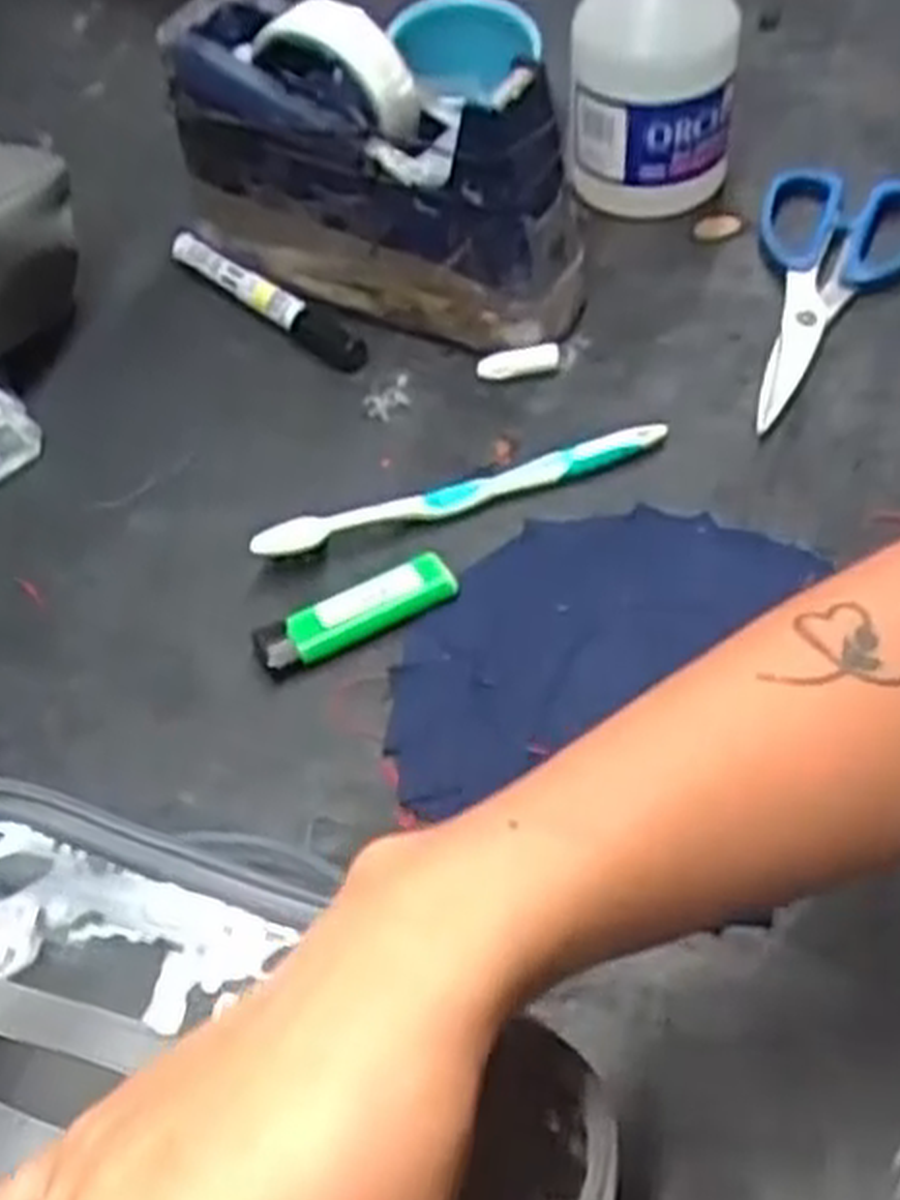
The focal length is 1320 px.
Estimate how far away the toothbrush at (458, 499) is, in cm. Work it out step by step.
Opposite edges: (250, 551), (664, 439)
Real size across the line of sight ≈ 17.9 cm
Apparent size = √((664 - 250)² + (551 - 439)²) = 429 px
Depth = focal length · real size / apparent size = 1320 · 17.9 / 429 = 55.1 cm
